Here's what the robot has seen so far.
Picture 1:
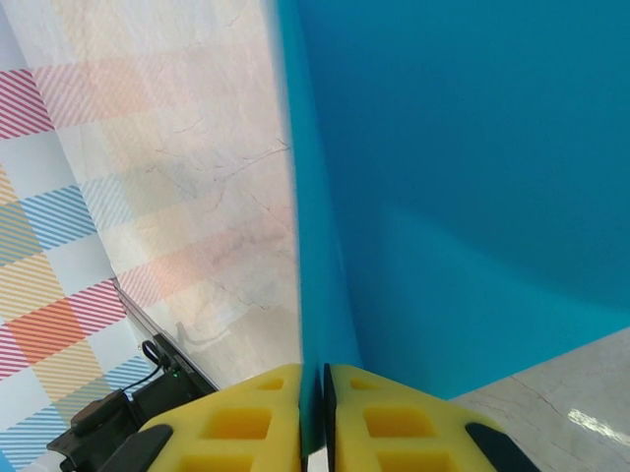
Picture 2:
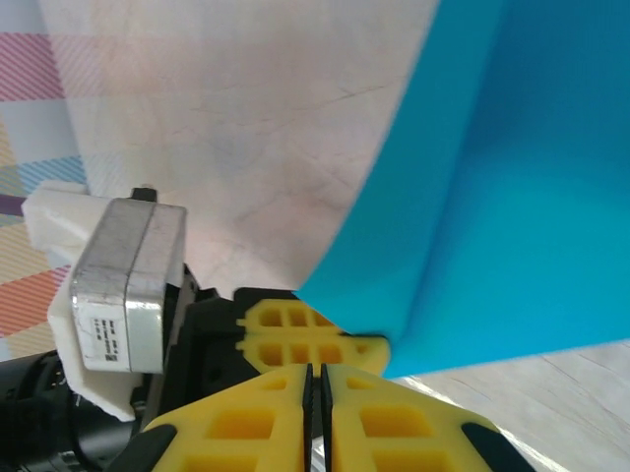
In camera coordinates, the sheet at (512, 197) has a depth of 13 centimeters.
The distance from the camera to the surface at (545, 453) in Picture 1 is 12 centimeters.
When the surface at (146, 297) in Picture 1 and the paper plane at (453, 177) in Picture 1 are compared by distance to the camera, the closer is the paper plane at (453, 177) in Picture 1.
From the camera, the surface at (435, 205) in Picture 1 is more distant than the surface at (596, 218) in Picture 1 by 3 centimeters.
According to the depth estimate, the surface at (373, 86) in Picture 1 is 11 centimeters from the camera.
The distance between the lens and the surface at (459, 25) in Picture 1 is 9 centimeters.
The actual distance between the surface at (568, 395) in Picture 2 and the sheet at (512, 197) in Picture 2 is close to 8 centimeters.
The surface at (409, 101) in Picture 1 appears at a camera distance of 11 centimeters.
